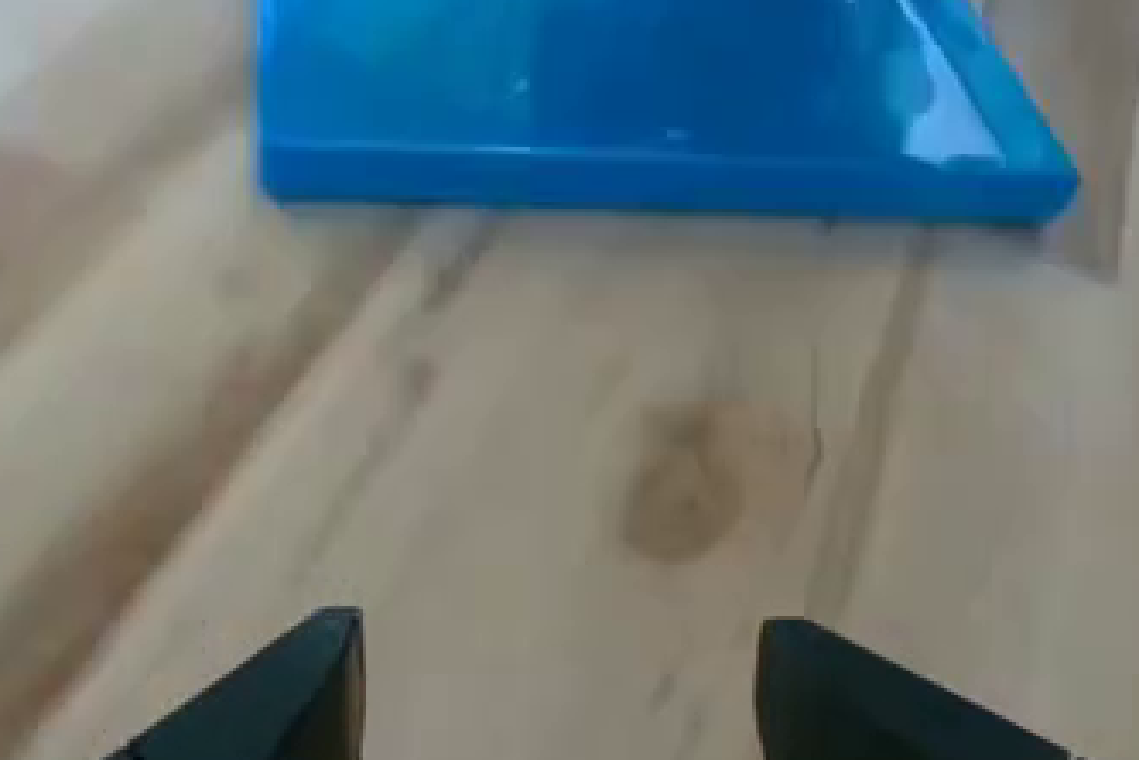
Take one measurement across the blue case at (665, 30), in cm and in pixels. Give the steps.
True size ~ 18.1 cm
Edges: (256, 18), (988, 40)
Size in pixels = sqrt((988 - 256)**2 + (40 - 18)**2) = 732 px
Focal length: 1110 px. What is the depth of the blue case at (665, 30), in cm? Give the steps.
Distance from the camera = focal length * true size / size in pixels = 1110 * 18.1 / 732 = 27.4 cm
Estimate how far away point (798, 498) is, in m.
0.189
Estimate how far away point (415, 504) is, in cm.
17.6
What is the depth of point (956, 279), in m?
0.231
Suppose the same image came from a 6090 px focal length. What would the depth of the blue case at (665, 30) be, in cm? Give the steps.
Distance from the camera = focal length * true size / size in pixels = 6090 * 18.1 / 732 = 150.6 cm
